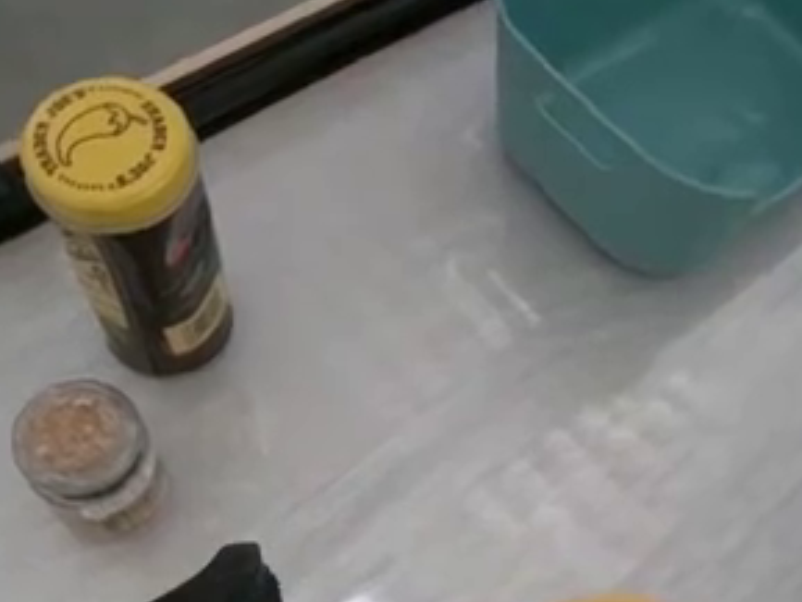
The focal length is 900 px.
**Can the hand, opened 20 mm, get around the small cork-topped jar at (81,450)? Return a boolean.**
False

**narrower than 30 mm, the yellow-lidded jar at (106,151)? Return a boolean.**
False

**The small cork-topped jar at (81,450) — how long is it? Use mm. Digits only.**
57

